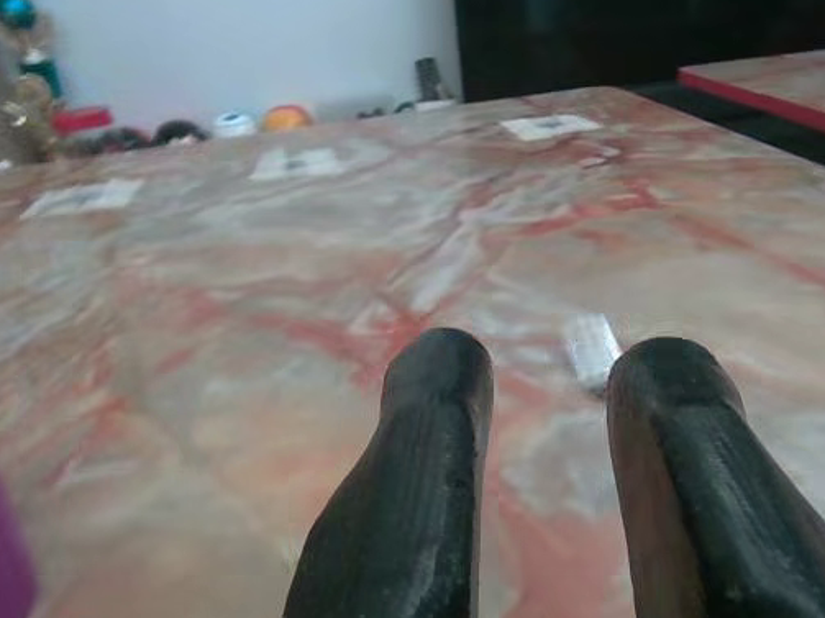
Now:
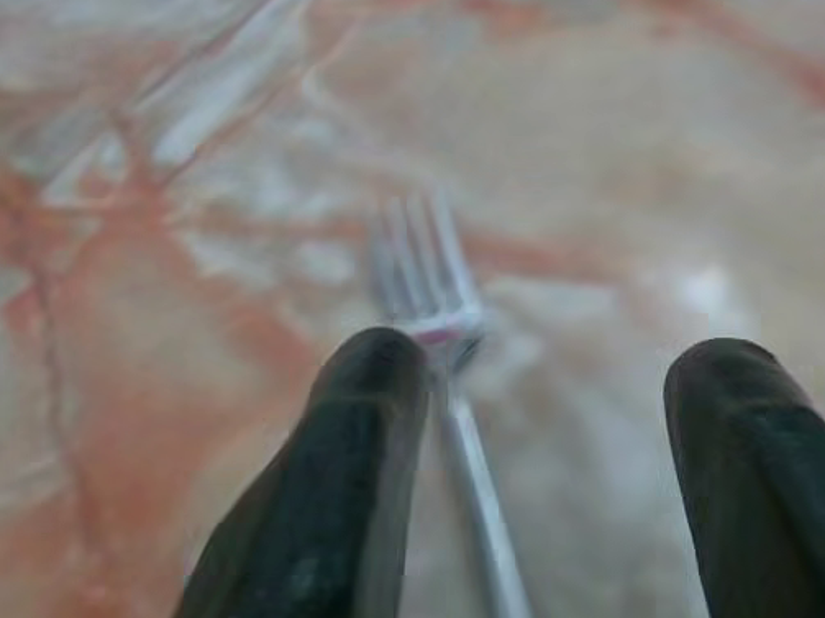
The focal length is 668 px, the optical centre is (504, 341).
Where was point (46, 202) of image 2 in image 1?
[353, 332]
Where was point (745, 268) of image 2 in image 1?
[773, 351]
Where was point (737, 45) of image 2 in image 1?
[750, 253]
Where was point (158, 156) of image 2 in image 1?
[412, 309]
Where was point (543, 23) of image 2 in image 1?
[630, 244]
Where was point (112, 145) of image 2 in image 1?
[381, 305]
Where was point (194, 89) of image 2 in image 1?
[422, 278]
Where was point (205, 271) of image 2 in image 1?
hidden
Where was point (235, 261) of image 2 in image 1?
hidden
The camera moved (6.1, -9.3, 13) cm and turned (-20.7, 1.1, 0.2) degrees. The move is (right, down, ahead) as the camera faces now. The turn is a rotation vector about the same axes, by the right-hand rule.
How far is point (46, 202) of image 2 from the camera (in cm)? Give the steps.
Match in image 1: (353, 332)
Lens distortion: small
Without the rotation = (353, 332) rotated by (20.7, -1.1, -0.2) degrees = (327, 78)
Disparity in x = 327 − 46 = 281 px
Pixels from centre = 327 − 504 = -177 px
Depth = (focal length × move right − pixels from centre × move ahead) ÷ disparity = (668 × 6.1 − (-177) × 13) ÷ 281 = (4074.8 − (-2301)) ÷ 281 = 6375.8 ÷ 281 = 22.7 cm
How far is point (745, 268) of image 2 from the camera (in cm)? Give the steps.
Match in image 1: (773, 351)
Lens distortion: small
Without the rotation = (773, 351) rotated by (20.7, -1.1, -0.2) degrees = (774, 100)
Disparity in y = 100 − 268 = -168 px
Pixels from centre = 100 − 341 = -241 px
Depth = (focal length × move down − pixels from centre × move ahead) ÷ disparity = (668 × (-9.3) − (-241) × 13) ÷ (-168) = (-6212.4 − (-3133)) ÷ (-168) = -3079.4 ÷ (-168) = 18.3 cm
